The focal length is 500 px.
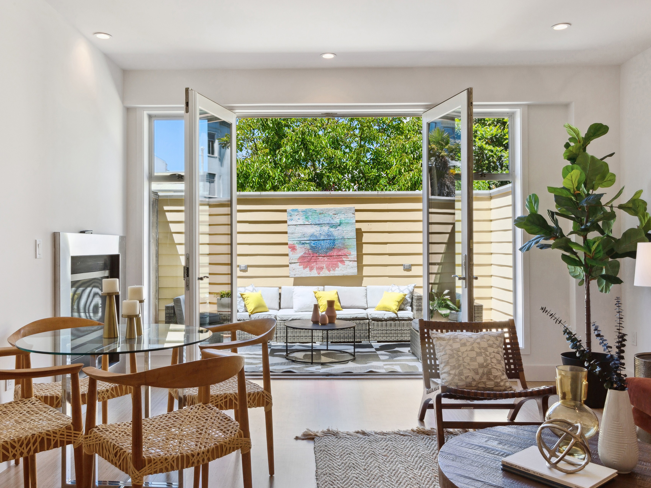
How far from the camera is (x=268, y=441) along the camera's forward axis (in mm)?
2592

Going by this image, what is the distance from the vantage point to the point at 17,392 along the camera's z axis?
2.37 m

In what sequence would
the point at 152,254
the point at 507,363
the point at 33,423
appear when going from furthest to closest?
the point at 152,254 > the point at 507,363 > the point at 33,423

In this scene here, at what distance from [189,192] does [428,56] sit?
7.31ft

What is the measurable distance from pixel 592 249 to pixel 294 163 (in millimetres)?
6268

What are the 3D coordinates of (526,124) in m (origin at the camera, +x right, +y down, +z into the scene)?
(1.79, -1.06, 4.52)

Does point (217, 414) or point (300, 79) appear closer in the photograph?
point (217, 414)

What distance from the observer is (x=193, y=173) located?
377 centimetres

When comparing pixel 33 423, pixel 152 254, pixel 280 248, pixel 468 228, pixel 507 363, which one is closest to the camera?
pixel 33 423

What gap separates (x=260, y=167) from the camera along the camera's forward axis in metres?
9.12

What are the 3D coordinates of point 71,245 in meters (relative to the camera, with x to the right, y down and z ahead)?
(-1.68, 0.01, 3.29)

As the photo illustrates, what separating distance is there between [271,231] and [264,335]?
4998mm

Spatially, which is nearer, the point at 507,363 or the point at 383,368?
the point at 507,363

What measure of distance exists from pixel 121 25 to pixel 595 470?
3.72m

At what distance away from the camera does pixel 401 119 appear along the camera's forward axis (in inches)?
370

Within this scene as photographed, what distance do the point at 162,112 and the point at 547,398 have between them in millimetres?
3813

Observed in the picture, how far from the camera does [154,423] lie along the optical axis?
1991 mm

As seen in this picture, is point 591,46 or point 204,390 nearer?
point 204,390

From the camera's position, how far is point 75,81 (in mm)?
3499

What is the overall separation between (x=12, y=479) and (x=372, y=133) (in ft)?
26.1

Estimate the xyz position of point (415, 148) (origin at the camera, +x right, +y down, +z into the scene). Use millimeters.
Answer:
(1674, -1766, 9364)

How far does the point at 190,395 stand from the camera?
8.15ft

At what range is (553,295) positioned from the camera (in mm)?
4483
